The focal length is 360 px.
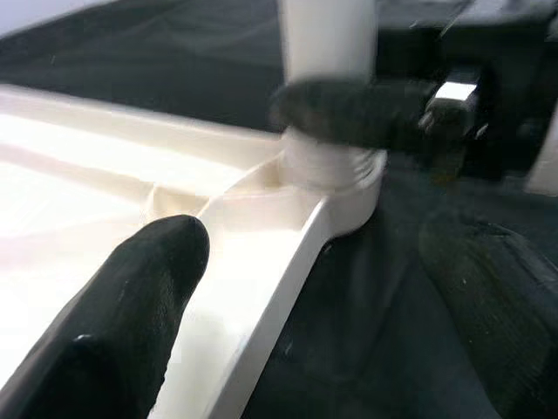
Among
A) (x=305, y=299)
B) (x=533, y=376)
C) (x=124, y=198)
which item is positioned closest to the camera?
(x=533, y=376)

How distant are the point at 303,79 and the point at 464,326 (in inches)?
3.82

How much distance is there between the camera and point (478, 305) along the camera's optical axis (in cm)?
7.0

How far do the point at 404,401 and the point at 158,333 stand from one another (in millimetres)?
103

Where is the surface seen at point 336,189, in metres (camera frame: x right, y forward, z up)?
(0.025, 0.164, 0.008)

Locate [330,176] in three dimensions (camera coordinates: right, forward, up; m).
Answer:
(0.021, 0.159, 0.014)

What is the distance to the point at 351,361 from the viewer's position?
0.141m

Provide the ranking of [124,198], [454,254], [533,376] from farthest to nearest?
[124,198], [454,254], [533,376]

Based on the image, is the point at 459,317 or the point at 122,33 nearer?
the point at 459,317

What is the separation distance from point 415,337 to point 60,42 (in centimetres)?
52.0

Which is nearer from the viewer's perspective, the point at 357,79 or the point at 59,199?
the point at 357,79

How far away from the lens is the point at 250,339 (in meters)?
0.137

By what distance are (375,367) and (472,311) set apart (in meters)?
0.078

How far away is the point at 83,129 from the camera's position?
0.259 metres

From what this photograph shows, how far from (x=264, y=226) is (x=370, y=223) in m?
0.057

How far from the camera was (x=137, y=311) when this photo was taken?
0.062 meters

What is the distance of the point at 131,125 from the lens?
235mm

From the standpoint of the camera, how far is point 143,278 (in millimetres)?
65

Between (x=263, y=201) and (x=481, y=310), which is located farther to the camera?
(x=263, y=201)

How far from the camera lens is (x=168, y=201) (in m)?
0.196

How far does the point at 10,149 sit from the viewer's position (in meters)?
0.256

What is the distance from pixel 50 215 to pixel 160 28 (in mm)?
334

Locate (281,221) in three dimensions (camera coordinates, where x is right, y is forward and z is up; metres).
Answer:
(-0.001, 0.181, -0.007)
